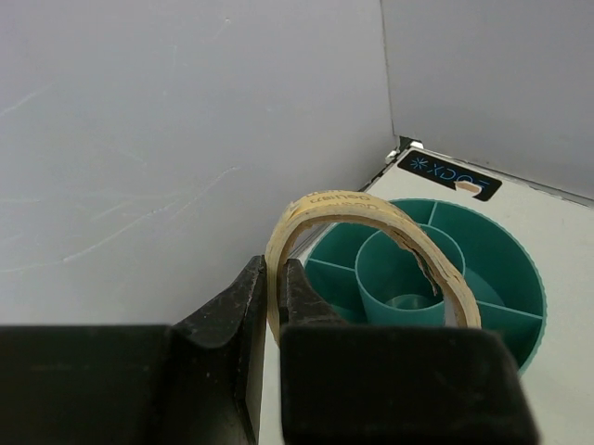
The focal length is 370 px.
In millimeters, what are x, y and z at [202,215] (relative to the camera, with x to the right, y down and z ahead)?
(-80, -10, 336)

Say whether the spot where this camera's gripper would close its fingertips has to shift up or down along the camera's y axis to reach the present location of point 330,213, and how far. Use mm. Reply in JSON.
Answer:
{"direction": "up", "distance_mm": 22}

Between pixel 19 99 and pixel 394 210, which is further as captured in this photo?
pixel 19 99

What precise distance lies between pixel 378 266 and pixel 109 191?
202 millimetres

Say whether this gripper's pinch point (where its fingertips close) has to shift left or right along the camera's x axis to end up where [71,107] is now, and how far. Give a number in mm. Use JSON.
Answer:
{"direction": "left", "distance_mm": 134}

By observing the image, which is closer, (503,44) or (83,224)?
(83,224)

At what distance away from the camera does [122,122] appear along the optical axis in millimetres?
255

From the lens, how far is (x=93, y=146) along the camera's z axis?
0.25 meters

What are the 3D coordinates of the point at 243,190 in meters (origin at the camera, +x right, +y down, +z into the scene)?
(-0.045, -0.034, 0.355)

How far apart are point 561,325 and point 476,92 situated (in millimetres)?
230

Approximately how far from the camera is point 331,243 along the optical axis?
28.2 centimetres

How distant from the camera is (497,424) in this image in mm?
29

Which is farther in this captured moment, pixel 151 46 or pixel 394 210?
pixel 151 46

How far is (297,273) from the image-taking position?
0.12 m

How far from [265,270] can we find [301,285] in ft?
0.08

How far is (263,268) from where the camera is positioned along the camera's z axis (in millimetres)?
131

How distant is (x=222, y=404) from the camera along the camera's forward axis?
0.06 m

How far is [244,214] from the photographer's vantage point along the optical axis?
370 millimetres

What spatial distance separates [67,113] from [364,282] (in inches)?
8.62

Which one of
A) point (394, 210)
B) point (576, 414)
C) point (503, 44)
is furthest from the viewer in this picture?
point (503, 44)

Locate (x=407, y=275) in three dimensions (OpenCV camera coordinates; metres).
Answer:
(0.088, 0.037, 0.271)

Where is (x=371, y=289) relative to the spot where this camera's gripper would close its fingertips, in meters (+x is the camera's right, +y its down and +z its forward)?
(0.062, 0.027, 0.103)

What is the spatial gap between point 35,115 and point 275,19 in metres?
0.19

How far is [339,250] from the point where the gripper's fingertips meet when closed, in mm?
148

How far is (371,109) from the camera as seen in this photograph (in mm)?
431

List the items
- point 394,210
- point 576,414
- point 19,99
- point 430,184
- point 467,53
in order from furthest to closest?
point 430,184 → point 467,53 → point 576,414 → point 19,99 → point 394,210

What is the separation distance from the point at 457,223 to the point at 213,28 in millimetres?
232
